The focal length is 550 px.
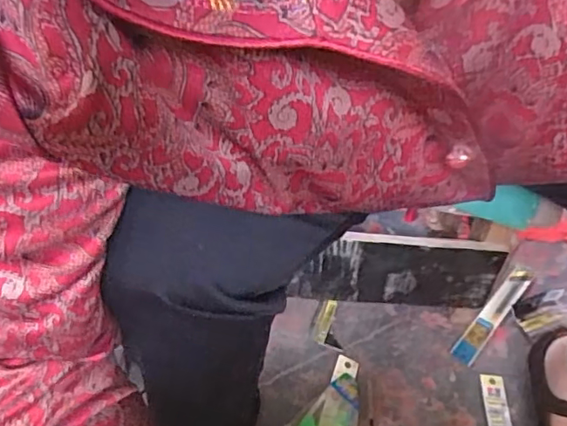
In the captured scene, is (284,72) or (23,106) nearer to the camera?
(23,106)

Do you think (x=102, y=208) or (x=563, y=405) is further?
(x=563, y=405)

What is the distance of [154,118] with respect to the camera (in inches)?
7.32

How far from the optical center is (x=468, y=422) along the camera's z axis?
613mm

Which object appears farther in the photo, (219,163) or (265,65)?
(219,163)

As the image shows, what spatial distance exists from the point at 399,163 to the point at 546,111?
0.061 m

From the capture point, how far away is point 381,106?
0.770 feet

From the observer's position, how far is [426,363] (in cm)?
65.7

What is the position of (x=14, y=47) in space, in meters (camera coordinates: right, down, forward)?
(-0.084, -0.051, 0.165)

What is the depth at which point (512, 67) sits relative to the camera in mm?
220

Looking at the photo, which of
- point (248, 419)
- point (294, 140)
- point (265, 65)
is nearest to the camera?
point (265, 65)

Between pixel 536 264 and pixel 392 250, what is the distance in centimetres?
27.9

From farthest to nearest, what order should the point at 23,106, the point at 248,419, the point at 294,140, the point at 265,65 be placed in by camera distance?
the point at 248,419 > the point at 294,140 > the point at 265,65 > the point at 23,106

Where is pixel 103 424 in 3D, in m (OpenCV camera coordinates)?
(-0.094, 0.110, 0.274)

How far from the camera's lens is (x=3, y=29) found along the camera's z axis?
0.539ft

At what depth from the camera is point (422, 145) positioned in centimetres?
26.2

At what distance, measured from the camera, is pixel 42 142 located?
0.170 metres

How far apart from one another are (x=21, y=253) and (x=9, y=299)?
29 millimetres

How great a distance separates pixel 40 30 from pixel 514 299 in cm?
68.2

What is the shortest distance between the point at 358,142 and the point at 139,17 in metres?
0.109

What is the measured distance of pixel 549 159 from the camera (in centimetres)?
27.3

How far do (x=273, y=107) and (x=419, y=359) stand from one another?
0.531 m

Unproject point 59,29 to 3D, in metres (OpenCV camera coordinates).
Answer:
(-0.066, -0.054, 0.157)
